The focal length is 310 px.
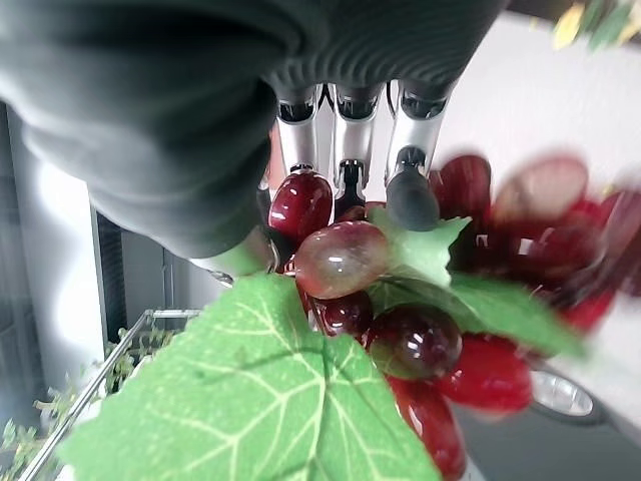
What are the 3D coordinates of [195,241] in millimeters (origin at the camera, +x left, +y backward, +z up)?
(26, -74, 3)

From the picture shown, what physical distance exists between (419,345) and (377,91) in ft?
0.32

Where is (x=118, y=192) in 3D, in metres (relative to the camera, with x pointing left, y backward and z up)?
(0.036, -0.061, 0.012)

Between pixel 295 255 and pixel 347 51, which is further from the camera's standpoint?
pixel 295 255

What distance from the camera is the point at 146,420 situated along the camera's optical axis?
0.220ft

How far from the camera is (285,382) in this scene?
68 millimetres

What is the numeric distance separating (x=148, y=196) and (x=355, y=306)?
6.8 cm

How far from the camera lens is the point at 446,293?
0.318 ft

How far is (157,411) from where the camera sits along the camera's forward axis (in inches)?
2.61

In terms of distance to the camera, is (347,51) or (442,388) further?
(442,388)

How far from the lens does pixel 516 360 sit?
9.4 cm

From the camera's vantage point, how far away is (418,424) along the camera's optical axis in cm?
9.1

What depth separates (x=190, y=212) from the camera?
66mm

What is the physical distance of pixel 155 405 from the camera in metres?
0.07

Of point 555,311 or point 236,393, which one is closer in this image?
point 236,393

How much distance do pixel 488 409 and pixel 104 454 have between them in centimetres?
10.1

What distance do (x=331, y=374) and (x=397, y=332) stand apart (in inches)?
1.18

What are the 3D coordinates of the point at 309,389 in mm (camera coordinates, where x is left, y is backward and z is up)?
(-1, -68, -28)

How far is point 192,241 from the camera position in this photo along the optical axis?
0.07 meters
